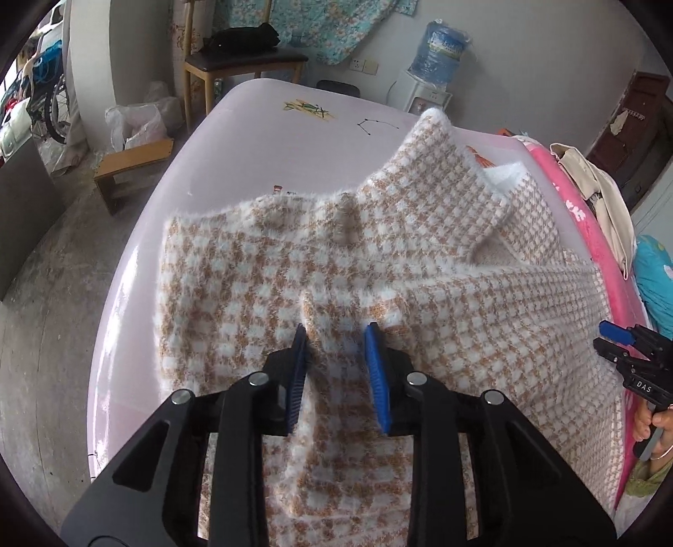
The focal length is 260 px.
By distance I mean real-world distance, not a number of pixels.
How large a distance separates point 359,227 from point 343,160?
10.4 cm

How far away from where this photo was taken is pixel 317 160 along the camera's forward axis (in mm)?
234

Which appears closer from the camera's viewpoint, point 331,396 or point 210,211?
point 331,396

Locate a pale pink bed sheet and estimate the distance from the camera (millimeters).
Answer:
[261,139], 232 millimeters

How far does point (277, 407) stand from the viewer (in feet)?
0.223

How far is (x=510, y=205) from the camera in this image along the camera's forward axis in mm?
210

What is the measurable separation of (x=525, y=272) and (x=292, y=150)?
238mm

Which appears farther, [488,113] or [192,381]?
[488,113]

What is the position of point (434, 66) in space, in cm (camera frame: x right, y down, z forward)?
(53.5, -111.9, 102.7)

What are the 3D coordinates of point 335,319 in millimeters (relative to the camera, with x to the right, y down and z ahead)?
(-1, 25, 124)

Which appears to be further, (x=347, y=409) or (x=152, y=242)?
(x=152, y=242)

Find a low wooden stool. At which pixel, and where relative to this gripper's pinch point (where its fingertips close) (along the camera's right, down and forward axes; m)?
(134, 157), offset (-0.641, -0.385, 0.440)

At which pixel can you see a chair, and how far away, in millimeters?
[248, 60], 604 millimeters

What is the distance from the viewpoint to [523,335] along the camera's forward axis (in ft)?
0.453

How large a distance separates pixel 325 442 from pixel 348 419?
1.4 centimetres

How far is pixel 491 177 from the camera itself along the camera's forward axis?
0.247m

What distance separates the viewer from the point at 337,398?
0.099 m

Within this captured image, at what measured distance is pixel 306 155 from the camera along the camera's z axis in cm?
23.4

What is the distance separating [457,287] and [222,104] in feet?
1.149

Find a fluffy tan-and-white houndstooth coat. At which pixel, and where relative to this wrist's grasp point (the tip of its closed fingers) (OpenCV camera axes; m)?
(253, 274), offset (-0.043, -0.032, -0.003)

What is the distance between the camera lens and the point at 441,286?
0.470 ft

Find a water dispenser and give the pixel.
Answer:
[442, 51]
